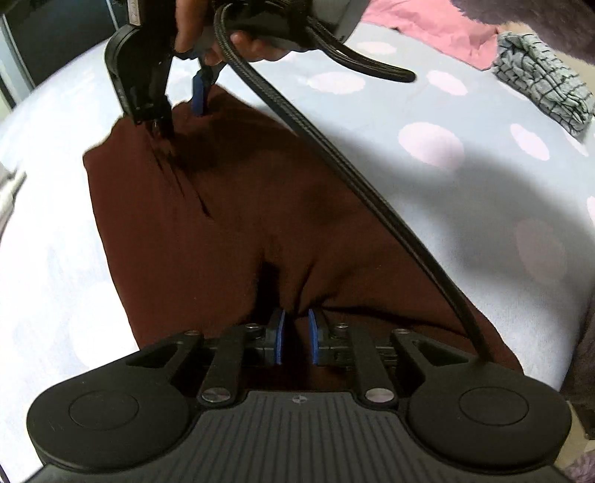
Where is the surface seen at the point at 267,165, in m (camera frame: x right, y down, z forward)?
(-0.023, -0.059, 0.193)

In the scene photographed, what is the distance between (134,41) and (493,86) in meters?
0.50

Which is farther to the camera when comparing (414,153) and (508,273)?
(414,153)

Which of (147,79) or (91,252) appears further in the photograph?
(91,252)

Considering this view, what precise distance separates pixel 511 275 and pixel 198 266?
8.84 inches

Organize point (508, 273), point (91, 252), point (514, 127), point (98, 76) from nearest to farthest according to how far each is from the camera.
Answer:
point (508, 273) < point (91, 252) < point (514, 127) < point (98, 76)

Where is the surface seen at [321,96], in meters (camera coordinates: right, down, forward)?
(0.026, -0.171, 0.281)

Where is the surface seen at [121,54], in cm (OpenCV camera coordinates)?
(-10.9, -11.9, 11.2)

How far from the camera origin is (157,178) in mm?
194

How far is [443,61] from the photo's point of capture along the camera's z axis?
1.165ft

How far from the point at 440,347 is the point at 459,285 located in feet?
0.36

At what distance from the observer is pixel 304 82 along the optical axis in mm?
301

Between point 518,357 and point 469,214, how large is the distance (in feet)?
0.39

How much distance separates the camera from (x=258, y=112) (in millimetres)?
227

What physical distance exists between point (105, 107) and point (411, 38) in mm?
591

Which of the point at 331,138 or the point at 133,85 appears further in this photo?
the point at 331,138

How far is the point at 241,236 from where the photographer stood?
0.16m

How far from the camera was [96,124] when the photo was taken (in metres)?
0.31

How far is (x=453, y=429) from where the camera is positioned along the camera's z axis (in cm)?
4.3

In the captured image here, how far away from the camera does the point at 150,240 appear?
0.17 metres

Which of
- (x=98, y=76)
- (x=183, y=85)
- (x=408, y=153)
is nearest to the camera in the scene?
(x=408, y=153)

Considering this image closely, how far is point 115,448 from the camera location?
0.04m

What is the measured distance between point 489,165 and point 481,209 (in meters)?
0.07
